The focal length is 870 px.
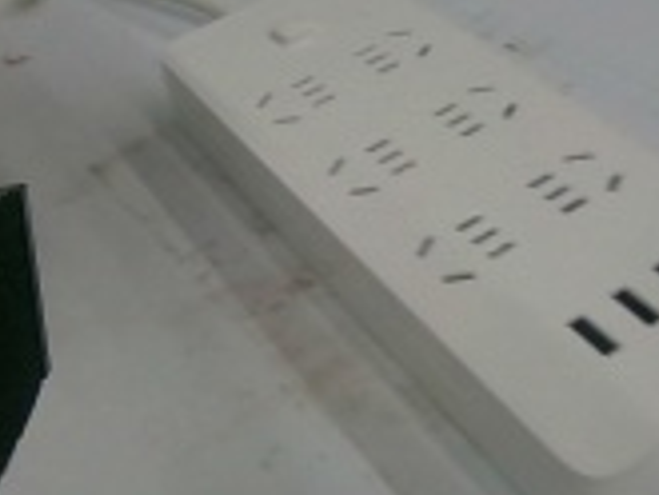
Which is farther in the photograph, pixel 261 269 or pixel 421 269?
pixel 261 269

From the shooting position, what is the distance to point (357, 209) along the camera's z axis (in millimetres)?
243

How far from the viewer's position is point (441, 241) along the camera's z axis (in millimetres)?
231

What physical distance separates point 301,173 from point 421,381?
0.231 ft

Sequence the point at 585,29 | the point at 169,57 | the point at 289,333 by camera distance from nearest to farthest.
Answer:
the point at 289,333, the point at 169,57, the point at 585,29

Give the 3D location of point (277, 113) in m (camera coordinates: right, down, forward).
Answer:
(-0.017, -0.042, 0.277)

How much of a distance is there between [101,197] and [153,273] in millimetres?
45

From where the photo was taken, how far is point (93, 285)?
0.274 m

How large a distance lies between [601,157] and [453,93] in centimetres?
5.2

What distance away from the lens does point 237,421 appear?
9.20 inches

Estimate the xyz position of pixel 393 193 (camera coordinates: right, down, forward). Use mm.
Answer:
(18, -15, 246)

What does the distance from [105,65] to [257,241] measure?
0.130 meters

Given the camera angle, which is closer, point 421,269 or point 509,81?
point 421,269

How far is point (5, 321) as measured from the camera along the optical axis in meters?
0.101

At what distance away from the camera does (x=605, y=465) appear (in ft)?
0.597

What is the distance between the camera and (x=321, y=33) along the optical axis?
304 mm

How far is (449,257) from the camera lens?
0.745ft

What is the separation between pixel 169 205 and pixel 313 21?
82 millimetres

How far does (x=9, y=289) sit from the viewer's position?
10.2 cm

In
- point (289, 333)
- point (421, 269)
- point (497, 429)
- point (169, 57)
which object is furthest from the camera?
point (169, 57)

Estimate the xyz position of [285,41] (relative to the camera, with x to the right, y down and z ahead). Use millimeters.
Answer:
(-16, -71, 304)

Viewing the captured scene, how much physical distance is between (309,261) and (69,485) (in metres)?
0.095

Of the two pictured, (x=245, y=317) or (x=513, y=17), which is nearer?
(x=245, y=317)
